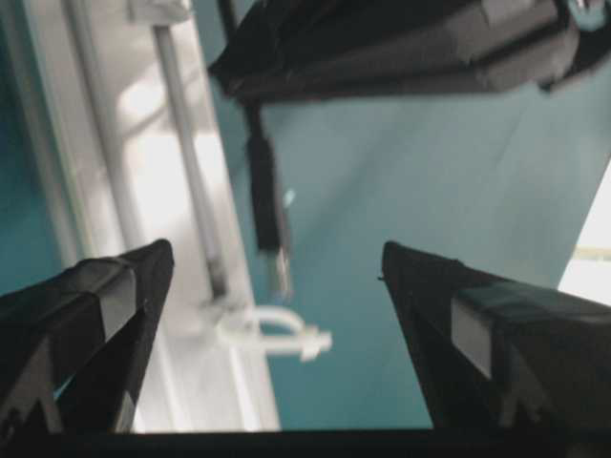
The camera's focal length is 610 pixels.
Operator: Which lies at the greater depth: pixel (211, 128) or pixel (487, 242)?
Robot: pixel (487, 242)
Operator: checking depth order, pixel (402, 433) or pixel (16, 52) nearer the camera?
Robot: pixel (402, 433)
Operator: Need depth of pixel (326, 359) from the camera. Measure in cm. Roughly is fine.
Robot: about 30 centimetres
